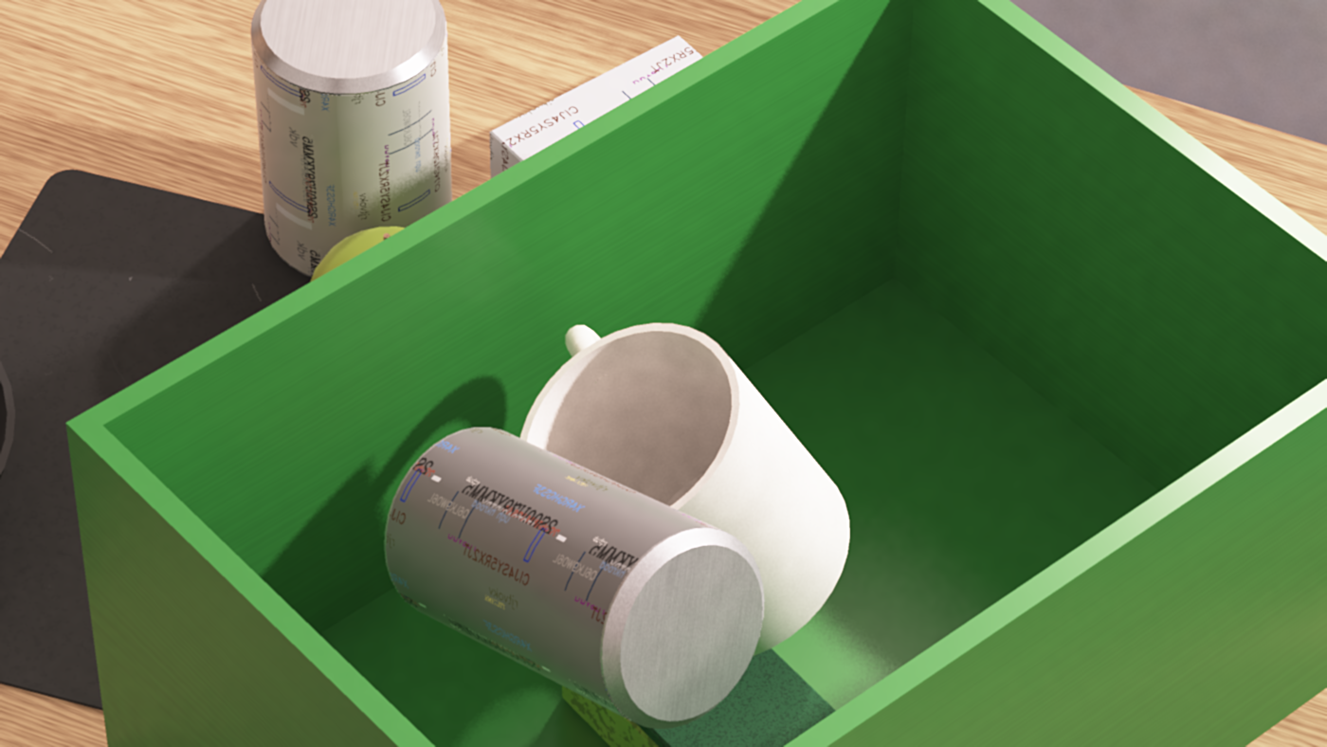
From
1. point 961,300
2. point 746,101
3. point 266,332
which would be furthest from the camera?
point 961,300

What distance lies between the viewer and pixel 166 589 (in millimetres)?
1427

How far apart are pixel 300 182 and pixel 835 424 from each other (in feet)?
0.735

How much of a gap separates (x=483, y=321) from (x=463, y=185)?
0.714ft

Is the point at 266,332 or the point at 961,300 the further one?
the point at 961,300

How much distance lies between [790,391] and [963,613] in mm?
126

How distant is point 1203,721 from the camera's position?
1.518 m

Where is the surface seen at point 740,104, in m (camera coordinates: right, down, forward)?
(0.028, -0.097, 1.568)

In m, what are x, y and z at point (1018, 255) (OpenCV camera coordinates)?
(0.133, -0.044, 1.633)

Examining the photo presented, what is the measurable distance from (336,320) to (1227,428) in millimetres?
333

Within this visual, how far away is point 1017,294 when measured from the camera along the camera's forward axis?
164.7cm

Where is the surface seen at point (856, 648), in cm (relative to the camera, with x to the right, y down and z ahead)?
(7.0, 10.0, 158.1)

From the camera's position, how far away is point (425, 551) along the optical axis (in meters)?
1.410

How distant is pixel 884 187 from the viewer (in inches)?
65.65

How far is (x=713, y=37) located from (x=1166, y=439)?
304 mm

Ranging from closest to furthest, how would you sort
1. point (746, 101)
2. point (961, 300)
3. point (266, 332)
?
1. point (266, 332)
2. point (746, 101)
3. point (961, 300)

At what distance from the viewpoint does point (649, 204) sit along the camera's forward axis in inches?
61.65

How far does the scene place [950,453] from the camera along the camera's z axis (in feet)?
5.404

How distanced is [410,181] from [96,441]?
0.282m

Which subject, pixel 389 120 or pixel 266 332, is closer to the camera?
pixel 266 332

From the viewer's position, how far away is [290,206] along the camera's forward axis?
1.681 metres

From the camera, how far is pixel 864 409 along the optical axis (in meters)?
1.662
